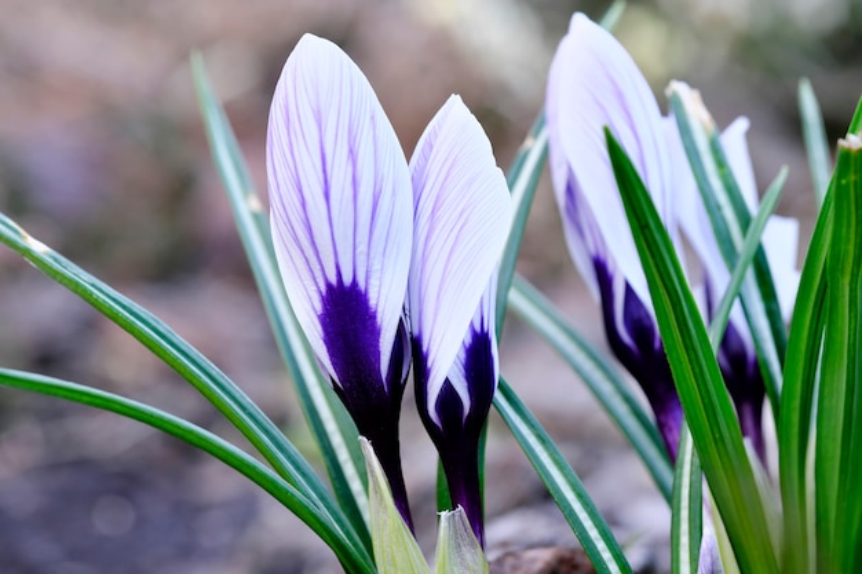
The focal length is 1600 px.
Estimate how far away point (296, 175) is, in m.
0.17
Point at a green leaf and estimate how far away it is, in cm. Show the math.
Location: (282, 314)
Edge pixels: (192, 58), (369, 545)
Apparent size = sqrt((369 - 192)^2 + (545 - 58)^2) = 518 px
Real size: about 7.3 cm
Distance = focal length * real size / apparent size = 1600 * 7.3 / 518 = 22.5 cm
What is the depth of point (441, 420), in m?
0.18
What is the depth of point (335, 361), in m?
0.18
